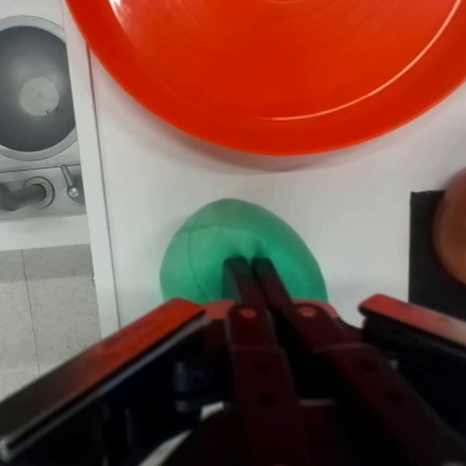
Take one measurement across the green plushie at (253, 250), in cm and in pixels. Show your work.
Actual size ≈ 5.1 cm
Opposite edges: (165, 251), (308, 250)
Size in the image = sqrt((308 - 165)^2 + (251 - 250)^2) = 143 px
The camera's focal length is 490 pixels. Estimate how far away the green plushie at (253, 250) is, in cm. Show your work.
Depth = focal length * actual size / size in the image = 490 * 5.1 / 143 = 17.5 cm
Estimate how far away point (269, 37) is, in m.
0.200
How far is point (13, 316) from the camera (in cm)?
108.4
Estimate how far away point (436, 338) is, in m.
0.112
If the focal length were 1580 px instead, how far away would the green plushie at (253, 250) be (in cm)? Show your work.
Depth = focal length * actual size / size in the image = 1580 * 5.1 / 143 = 56.3 cm
